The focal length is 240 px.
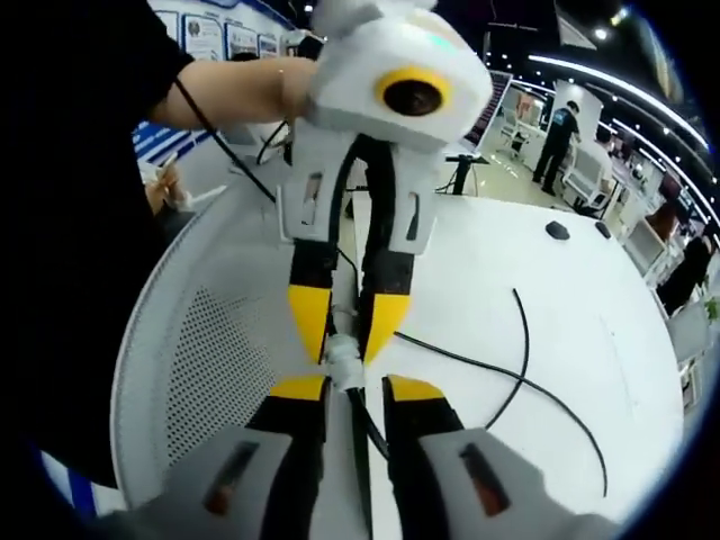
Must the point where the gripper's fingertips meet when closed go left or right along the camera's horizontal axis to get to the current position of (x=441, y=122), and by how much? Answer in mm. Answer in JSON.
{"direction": "right", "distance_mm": 32}

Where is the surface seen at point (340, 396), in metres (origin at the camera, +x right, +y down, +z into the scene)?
(-0.024, 0.157, 0.271)

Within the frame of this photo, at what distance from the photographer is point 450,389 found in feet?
0.903

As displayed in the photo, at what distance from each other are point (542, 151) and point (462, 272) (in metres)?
3.665

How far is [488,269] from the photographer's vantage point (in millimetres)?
426

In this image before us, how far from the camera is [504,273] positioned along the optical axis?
1.371ft

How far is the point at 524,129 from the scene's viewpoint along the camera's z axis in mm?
2881

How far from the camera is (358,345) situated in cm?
13.1

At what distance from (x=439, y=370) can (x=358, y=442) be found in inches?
5.73

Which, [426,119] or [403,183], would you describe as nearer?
[426,119]

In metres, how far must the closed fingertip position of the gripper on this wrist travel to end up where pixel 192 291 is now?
0.137

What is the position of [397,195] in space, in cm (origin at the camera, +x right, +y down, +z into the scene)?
(2.0, -4.0, 11.8)

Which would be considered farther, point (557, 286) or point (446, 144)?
point (557, 286)

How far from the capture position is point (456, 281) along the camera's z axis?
1.326 ft

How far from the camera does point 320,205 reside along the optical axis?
109 millimetres

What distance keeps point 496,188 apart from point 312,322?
297.3 centimetres

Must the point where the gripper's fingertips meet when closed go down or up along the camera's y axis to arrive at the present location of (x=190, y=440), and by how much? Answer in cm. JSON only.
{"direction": "down", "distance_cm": 3.9}

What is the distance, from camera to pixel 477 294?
15.14 inches

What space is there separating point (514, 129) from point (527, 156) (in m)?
0.533

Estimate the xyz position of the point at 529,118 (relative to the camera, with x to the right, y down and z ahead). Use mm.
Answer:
(4061, -3678, 3646)

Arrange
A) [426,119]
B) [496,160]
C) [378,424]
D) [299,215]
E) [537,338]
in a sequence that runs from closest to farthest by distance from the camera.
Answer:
[426,119] < [299,215] < [378,424] < [537,338] < [496,160]

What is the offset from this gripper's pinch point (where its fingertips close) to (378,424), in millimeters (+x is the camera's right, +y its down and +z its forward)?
(20, 124, 122)

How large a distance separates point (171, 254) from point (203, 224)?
42 mm

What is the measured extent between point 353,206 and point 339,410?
1.474 ft

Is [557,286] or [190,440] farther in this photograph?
[557,286]

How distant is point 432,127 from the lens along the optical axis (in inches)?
3.52

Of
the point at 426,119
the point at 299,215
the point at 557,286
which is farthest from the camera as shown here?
the point at 557,286
